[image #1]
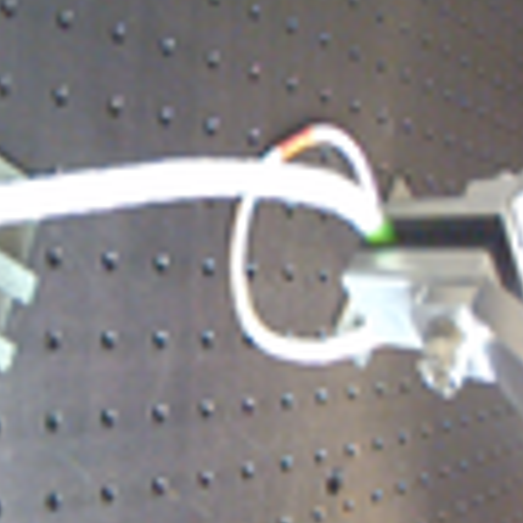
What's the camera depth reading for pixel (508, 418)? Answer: 44.8 centimeters
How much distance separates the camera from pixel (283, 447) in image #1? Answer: 30.0 centimeters
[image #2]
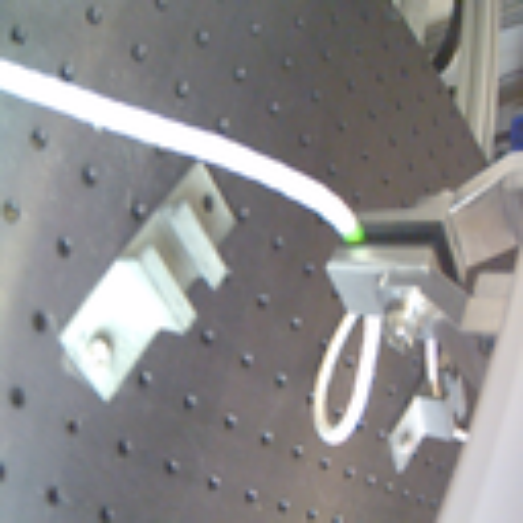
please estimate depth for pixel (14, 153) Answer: 15.2 centimeters
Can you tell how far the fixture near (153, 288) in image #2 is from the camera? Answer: 16.1 centimeters
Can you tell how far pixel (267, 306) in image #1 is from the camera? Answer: 29.6 centimeters
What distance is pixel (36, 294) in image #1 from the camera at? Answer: 22.4 centimeters
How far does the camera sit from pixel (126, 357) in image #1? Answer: 24.8 centimeters
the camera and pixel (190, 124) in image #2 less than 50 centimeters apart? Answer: yep
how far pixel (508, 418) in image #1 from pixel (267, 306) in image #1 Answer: 26.0 centimeters
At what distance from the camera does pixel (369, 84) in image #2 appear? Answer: 28.0 centimeters
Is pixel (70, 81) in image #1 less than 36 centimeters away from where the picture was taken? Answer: yep
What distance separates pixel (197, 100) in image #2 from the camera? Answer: 20.2 centimeters
